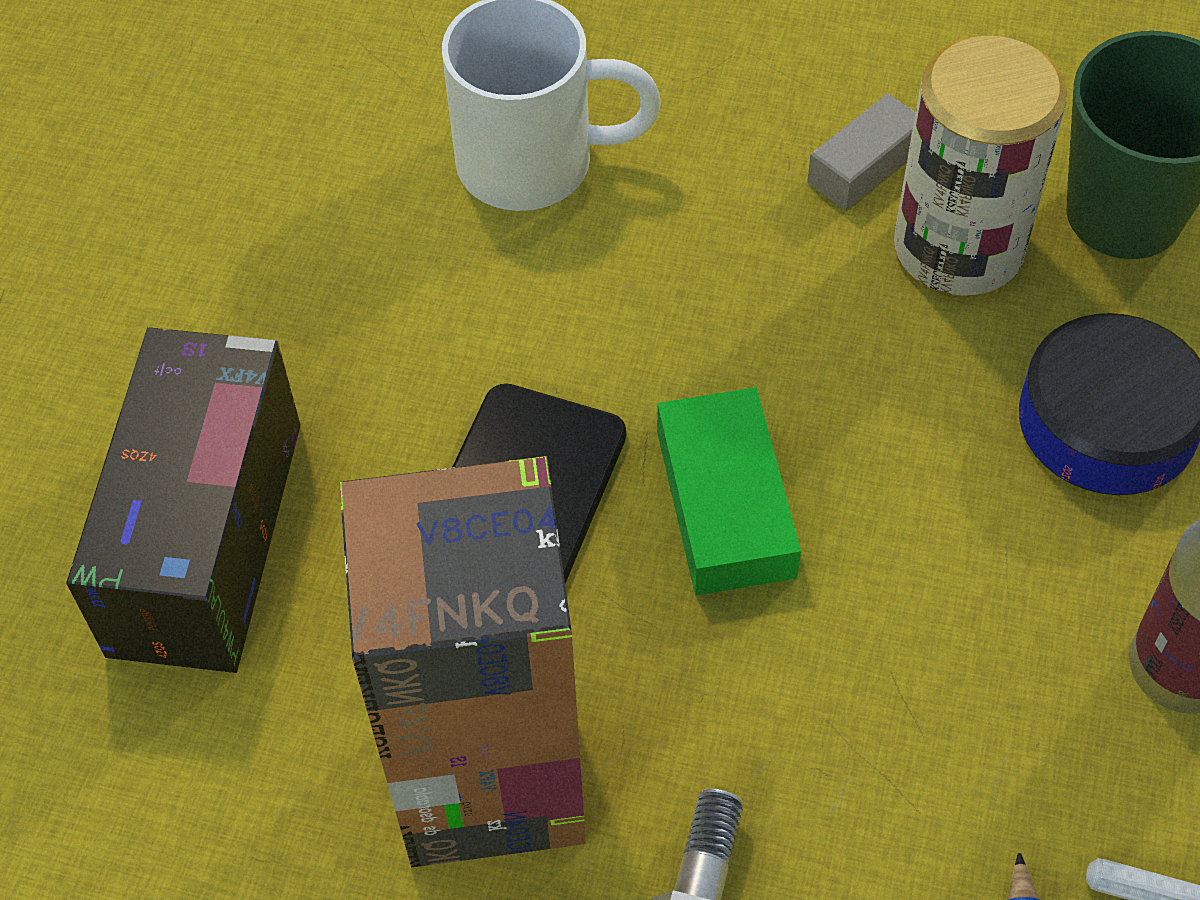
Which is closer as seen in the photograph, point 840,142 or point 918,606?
point 918,606

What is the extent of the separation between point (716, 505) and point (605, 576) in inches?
2.40

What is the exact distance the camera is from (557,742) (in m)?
0.731

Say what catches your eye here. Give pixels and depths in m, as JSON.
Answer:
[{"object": "block", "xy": [727, 491], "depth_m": 0.886}]

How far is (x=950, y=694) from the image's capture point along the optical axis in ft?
2.814

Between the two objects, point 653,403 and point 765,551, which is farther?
point 653,403

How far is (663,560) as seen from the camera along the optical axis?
0.896 metres

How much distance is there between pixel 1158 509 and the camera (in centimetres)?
90.6

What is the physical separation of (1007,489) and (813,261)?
159 mm

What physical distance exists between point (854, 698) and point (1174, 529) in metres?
0.175

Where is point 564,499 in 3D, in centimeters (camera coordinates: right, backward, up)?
(-1.6, -90.5, -2.3)

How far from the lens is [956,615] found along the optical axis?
0.878m

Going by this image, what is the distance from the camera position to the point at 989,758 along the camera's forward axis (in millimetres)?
841

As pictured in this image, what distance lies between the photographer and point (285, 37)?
1077 mm

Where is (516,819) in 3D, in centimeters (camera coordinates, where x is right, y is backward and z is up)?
(-3.4, -79.0, -15.0)

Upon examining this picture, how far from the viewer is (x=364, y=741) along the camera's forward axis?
851mm

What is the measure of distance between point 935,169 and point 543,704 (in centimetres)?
34.8

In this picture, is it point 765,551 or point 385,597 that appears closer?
point 385,597
